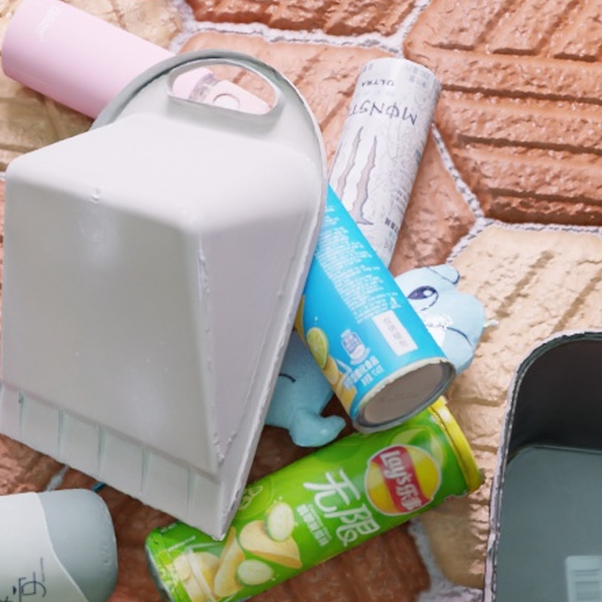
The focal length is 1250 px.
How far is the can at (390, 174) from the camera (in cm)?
85.8
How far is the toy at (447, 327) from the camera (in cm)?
83.1
